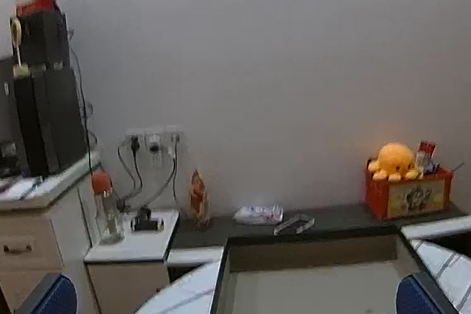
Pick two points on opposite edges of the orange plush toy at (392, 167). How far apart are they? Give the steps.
Physical size: about 14.6 cm
Opposite edges: (389, 143), (395, 182)
Size in the image = sqrt((395 - 389)^2 + (182 - 143)^2) = 39 px
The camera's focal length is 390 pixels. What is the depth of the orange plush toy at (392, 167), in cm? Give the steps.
Depth = focal length * physical size / size in the image = 390 * 14.6 / 39 = 146.0 cm
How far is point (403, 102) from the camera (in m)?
1.50
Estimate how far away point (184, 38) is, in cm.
144.3
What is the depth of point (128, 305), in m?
1.31
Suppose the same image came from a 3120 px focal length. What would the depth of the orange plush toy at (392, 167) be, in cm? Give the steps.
Depth = focal length * physical size / size in the image = 3120 * 14.6 / 39 = 1168.0 cm
